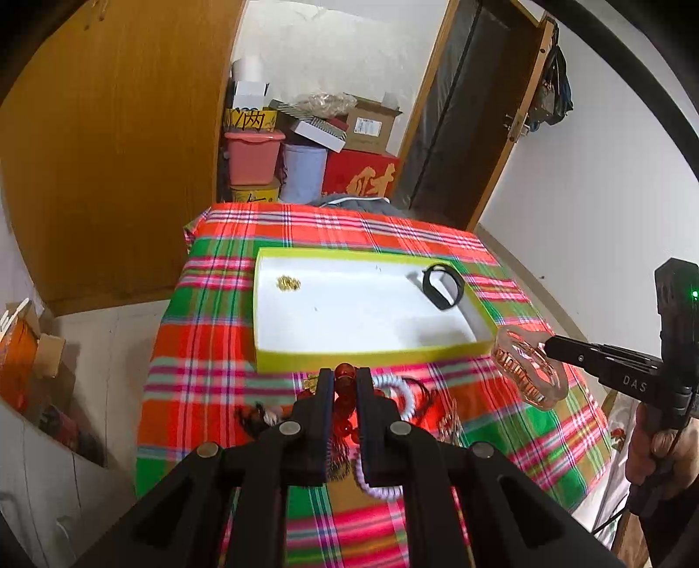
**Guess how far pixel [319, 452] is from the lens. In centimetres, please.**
7.2 cm, roughly.

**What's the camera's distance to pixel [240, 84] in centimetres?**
Roughly 63.2 cm from the viewpoint.

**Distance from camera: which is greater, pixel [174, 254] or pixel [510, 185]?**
Pixel [510, 185] is more distant.

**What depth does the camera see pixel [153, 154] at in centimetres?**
It's about 47.6 cm away.

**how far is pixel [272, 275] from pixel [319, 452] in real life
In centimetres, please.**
I get 26.7 cm.

